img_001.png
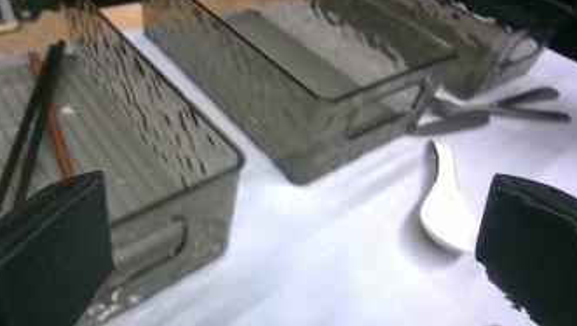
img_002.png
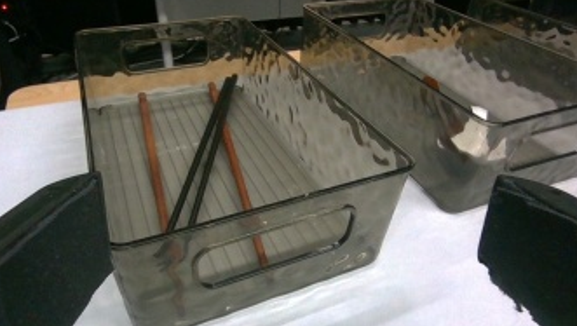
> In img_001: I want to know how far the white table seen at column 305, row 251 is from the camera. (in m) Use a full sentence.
Judging by eye, the white table seen at column 305, row 251 is 0.238 m from the camera.
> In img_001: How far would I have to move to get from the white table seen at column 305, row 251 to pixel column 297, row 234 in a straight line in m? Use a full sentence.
In the real scene, the white table seen at column 305, row 251 and pixel column 297, row 234 are separated by 0.014 m, point to point.
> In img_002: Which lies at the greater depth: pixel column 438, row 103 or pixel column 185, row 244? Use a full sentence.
Of pixel column 438, row 103 and pixel column 185, row 244, the one sitting further away is pixel column 438, row 103.
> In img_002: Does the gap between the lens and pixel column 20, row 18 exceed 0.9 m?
Yes
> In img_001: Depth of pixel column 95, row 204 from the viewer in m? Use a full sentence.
The depth of pixel column 95, row 204 is 0.078 m.
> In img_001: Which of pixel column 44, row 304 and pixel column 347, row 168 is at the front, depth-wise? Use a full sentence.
When pixel column 44, row 304 and pixel column 347, row 168 are compared by distance to the camera, the closer is pixel column 44, row 304.
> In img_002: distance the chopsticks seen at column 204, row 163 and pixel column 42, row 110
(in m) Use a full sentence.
The chopsticks seen at column 204, row 163 and pixel column 42, row 110 sit about 0.187 m from each other.
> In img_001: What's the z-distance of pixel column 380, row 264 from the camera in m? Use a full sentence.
Pixel column 380, row 264 is at a depth of 0.244 m.
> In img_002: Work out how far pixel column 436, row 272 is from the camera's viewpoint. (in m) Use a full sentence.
Pixel column 436, row 272 has a depth from the camera of 0.239 m.
